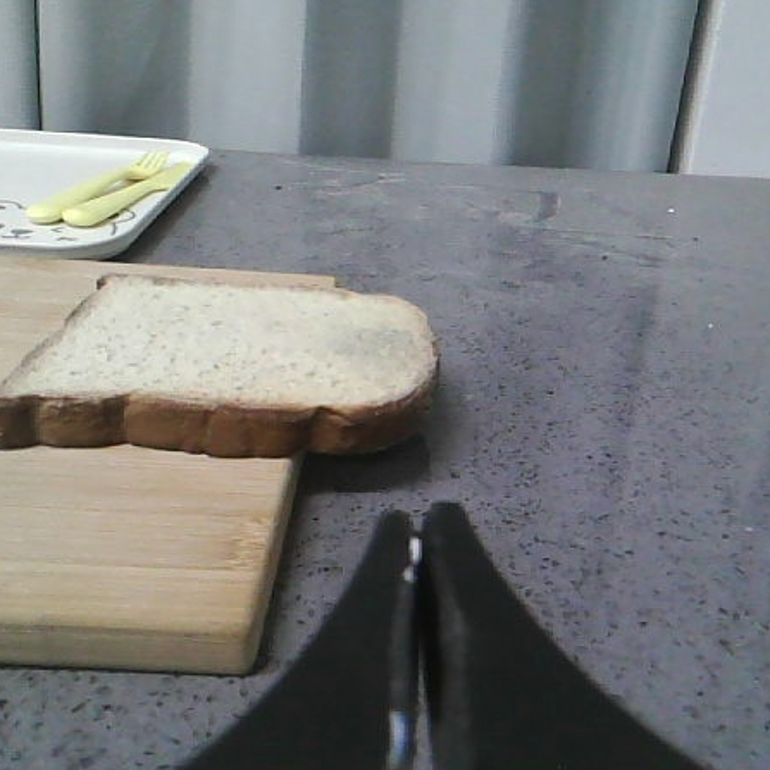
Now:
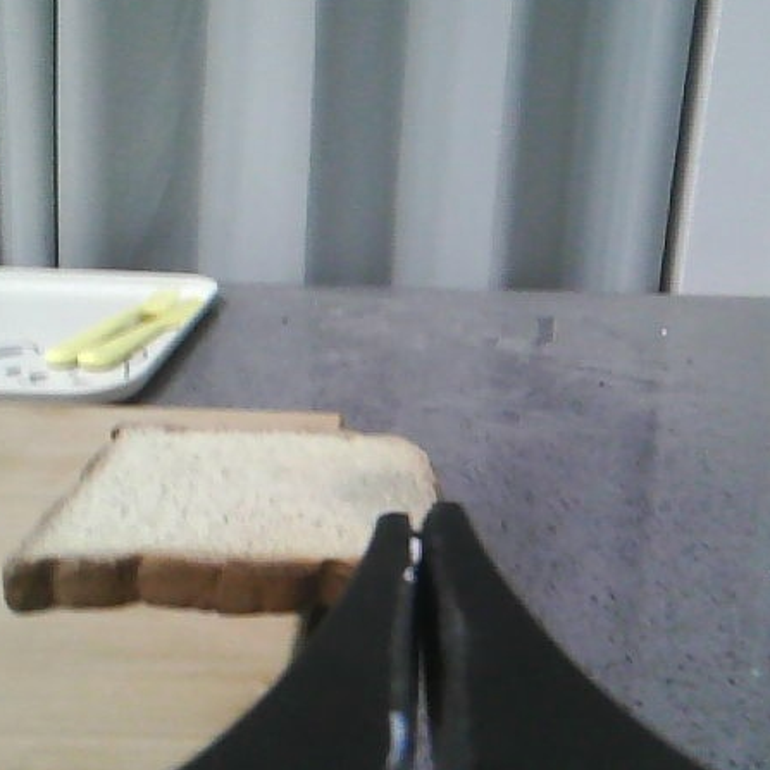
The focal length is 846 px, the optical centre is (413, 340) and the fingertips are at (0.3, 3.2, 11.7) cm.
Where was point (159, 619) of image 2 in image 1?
[146, 457]
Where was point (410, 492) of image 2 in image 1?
[407, 348]
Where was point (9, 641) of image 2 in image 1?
out of view
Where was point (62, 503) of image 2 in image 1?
[45, 347]
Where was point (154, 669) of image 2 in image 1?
[141, 504]
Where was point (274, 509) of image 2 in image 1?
[267, 359]
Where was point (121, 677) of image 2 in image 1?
[106, 510]
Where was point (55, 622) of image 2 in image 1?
[38, 457]
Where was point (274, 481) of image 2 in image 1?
[267, 333]
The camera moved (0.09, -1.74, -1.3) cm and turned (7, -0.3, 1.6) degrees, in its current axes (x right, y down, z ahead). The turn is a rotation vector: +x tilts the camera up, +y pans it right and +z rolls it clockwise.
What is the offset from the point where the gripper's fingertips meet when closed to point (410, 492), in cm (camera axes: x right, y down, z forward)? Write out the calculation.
Match in image 1: (407, 348)
Lens distortion: small
Corrected for the turn = (407, 348) rotated by (-7, 0.3, -1.6) degrees = (413, 452)
Shift in y = 452 − 492 = -40 px
Pixels from centre = 452 − 340 = 112 px
Depth = (focal length × move down − pixels from centre × move ahead) ÷ shift = (846 × (-1.74) − 112 × (-1.3)) ÷ (-40) = (-1472.04 − (-145.6)) ÷ (-40) = -1326.44 ÷ (-40) = 33.2 cm
Right of the camera = (x − centre x) × depth ÷ focal length = (410 − 413) × 33.2 ÷ 846 = -0.1 cm
Down from the camera = (y − centre y) × depth ÷ focal length = (492 − 340) × 33.2 ÷ 846 = 6.0 cm
From the fingertips = (right, down, depth) − fingertips = (-0.1, 6.0, 33.2) − (0.3, 3.2, 11.7) = (-0.4, 2.8, 21.5) cm
Between the fingers? no
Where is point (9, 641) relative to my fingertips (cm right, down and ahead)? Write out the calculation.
Match in image 1: out of view, so can't triangulate
Depth ≈ 25.9 cm
Right of the camera ≈ -12.2 cm
Down from the camera ≈ 9.1 cm
From the fingertips = (right, down, depth) − fingertips = (-12.2, 9.1, 25.9) − (0.3, 3.2, 11.7) = (-12.5, 5.9, 14.2) cm
Between the fingers? no
